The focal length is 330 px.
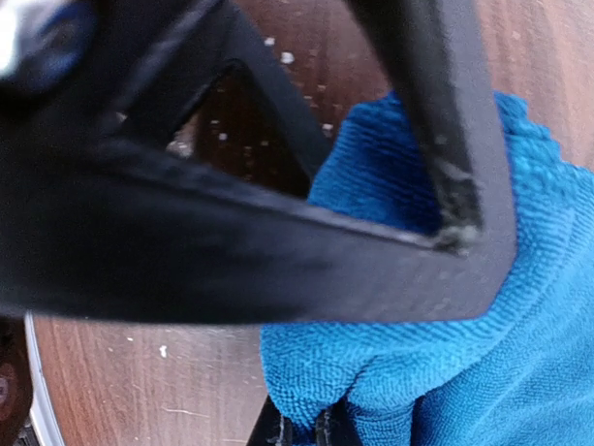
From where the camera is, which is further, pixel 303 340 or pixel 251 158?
pixel 251 158

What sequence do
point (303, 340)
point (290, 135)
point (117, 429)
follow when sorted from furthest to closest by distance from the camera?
point (117, 429), point (290, 135), point (303, 340)

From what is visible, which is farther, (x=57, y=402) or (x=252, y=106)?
(x=57, y=402)

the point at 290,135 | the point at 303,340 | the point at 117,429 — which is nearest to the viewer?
the point at 303,340

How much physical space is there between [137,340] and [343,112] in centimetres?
13.0

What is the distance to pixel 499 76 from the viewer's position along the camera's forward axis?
3.35 inches

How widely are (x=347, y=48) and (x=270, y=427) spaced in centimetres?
11.2

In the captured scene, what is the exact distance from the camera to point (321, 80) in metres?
0.101

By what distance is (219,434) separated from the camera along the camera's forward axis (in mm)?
127

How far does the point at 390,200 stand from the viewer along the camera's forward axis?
66 millimetres

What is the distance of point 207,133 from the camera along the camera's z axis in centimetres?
11.4

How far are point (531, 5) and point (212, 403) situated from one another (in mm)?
202

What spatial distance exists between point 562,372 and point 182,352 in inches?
5.89

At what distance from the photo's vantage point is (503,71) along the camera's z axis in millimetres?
84

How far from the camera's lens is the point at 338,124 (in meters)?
0.101

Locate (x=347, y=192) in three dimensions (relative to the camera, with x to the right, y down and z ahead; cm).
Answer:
(1.0, -0.6, 6.7)

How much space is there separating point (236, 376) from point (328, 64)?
0.394 ft

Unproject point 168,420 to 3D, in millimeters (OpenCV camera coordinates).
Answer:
(-64, 98, 135)

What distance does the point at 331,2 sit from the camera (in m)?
0.097

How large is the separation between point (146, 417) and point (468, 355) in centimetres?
15.6

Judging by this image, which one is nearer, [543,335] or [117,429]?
[543,335]

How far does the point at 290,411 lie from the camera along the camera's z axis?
67 millimetres

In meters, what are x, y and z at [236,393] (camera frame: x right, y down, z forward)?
(-0.025, 0.069, 0.121)
